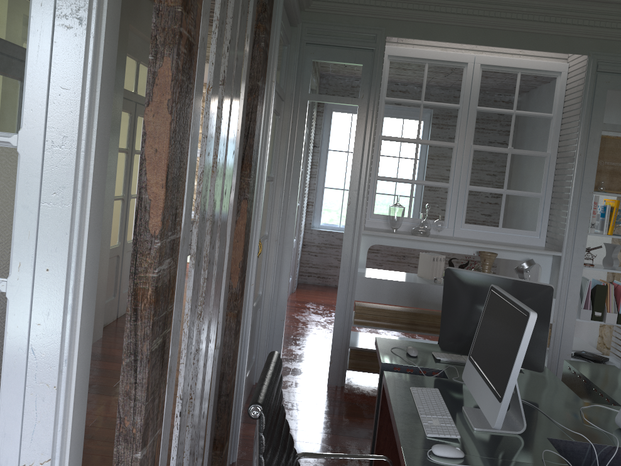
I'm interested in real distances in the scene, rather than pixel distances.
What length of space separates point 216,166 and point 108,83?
511 mm

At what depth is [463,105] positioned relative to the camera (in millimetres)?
4390

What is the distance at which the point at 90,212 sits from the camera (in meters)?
1.64

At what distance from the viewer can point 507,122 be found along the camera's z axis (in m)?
4.41

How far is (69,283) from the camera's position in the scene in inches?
64.5

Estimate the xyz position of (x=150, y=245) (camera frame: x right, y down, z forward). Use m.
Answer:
(-0.38, 0.03, 1.33)

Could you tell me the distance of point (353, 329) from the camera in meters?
5.94

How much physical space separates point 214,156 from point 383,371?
4.13 ft

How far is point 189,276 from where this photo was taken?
6.19ft

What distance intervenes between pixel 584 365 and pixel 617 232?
219cm

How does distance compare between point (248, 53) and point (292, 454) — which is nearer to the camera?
point (292, 454)

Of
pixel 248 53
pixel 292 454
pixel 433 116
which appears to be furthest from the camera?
pixel 433 116

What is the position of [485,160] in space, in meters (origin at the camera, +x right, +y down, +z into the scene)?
(1.40, -0.58, 4.45)

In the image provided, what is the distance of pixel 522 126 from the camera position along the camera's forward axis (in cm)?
441

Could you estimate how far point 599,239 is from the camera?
5065mm

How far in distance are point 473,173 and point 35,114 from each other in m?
3.57

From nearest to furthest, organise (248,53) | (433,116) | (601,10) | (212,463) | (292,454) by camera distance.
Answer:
(292,454), (248,53), (212,463), (601,10), (433,116)

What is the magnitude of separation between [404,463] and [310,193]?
6312 mm

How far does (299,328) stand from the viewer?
577cm

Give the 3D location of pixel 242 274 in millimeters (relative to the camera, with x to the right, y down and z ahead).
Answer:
(-328, 201, 2700)

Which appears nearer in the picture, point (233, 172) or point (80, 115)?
point (80, 115)

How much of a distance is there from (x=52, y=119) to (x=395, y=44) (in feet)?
11.1

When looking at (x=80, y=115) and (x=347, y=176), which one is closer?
(x=80, y=115)
